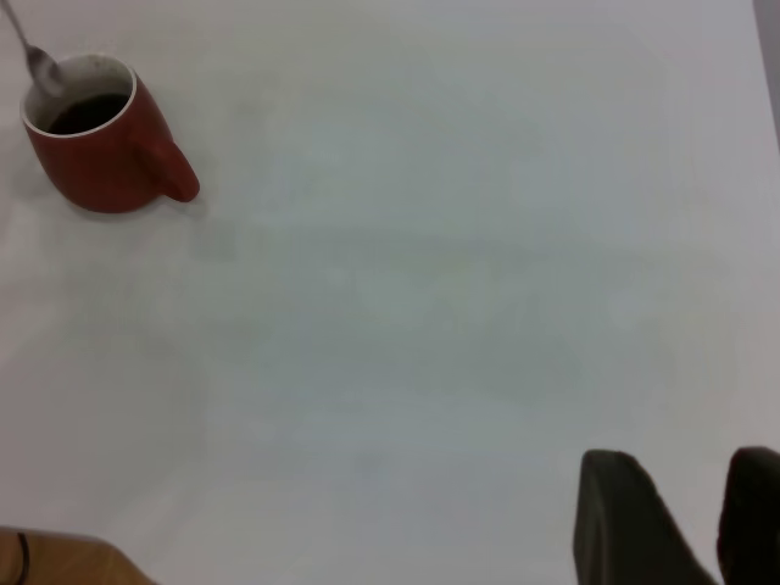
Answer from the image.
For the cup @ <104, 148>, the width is 0.093 metres.
